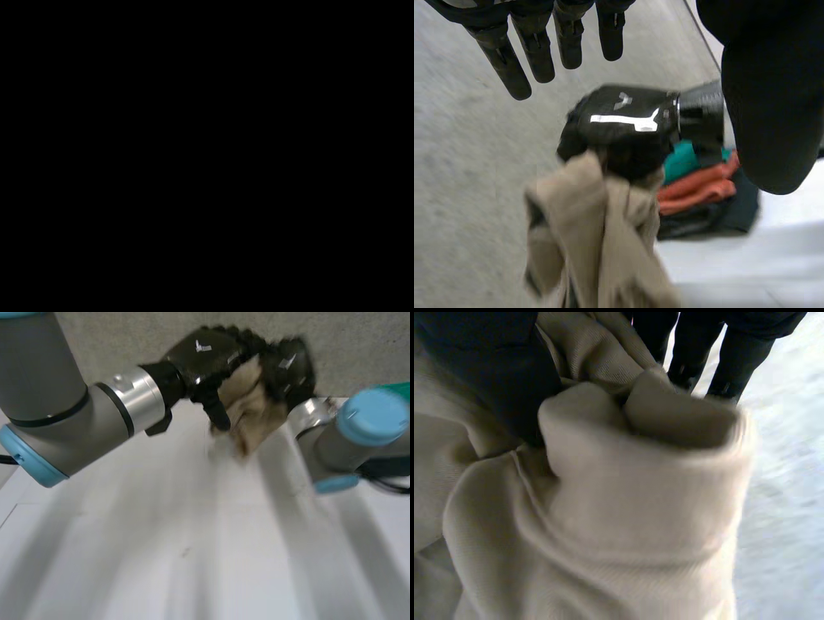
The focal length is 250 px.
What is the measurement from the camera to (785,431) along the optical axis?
22.30 inches

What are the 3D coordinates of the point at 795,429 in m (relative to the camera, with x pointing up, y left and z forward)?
(0.077, -0.402, 0.563)

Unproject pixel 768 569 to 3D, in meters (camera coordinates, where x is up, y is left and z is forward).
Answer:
(-0.206, -0.296, 0.487)

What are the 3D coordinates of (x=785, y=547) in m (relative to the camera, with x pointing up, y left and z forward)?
(-0.164, -0.334, 0.493)

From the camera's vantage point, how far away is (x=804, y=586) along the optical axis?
18.43 inches

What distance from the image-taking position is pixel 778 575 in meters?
0.480

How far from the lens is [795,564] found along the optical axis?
18.88 inches

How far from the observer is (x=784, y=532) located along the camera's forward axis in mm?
502

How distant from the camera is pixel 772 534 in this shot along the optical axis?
0.506 meters

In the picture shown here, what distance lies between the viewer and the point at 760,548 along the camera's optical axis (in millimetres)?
502

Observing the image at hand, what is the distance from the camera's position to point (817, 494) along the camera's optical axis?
1.671 ft

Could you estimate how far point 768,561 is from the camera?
1.612 ft
